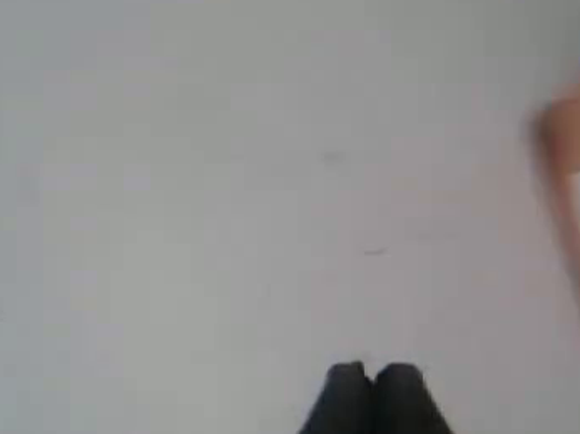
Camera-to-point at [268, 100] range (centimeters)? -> 31.7
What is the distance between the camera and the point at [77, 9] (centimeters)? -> 33.1
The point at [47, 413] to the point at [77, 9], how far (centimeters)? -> 15.7
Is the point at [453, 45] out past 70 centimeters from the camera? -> No.
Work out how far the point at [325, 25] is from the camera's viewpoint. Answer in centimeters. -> 31.3
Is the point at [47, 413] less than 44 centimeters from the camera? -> Yes.
